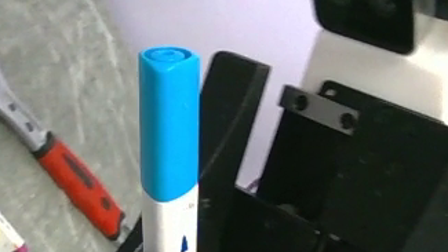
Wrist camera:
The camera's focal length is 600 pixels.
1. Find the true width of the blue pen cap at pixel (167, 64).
0.5 in
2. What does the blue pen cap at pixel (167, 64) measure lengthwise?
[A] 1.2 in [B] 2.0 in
[A] 1.2 in
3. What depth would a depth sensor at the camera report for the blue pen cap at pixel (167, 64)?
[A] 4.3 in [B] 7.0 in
[A] 4.3 in
